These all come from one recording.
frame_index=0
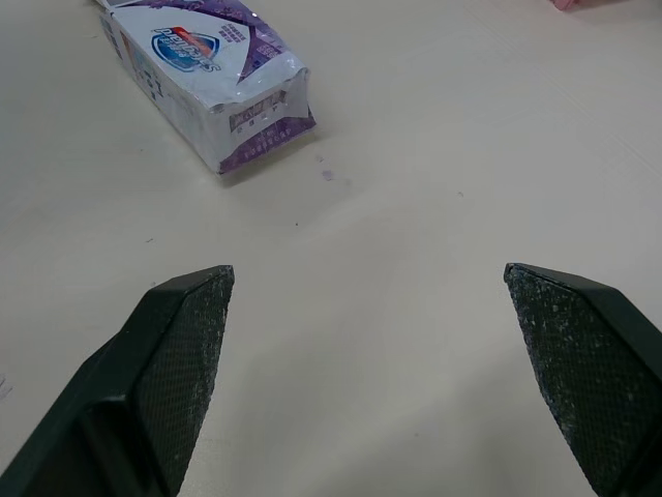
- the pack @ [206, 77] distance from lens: 17cm.
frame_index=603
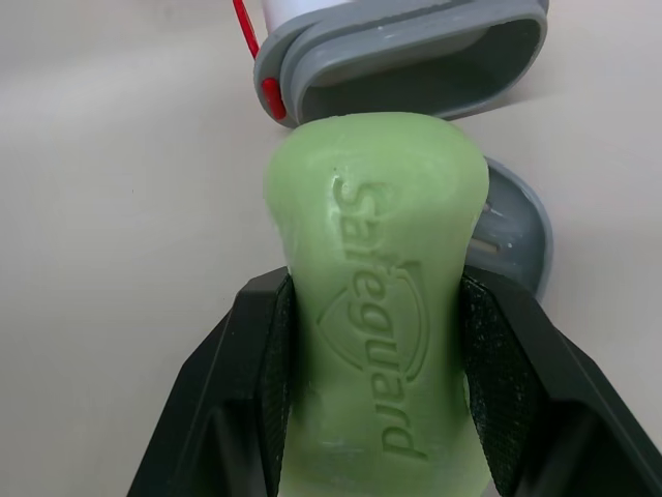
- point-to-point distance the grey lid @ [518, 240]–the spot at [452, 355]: 5cm.
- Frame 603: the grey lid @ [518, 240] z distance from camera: 11cm.
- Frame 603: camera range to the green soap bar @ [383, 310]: 8cm.
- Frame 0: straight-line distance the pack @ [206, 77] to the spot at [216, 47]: 2cm.
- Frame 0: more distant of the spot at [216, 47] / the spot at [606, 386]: The spot at [216, 47].
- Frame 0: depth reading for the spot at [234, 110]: 16cm.
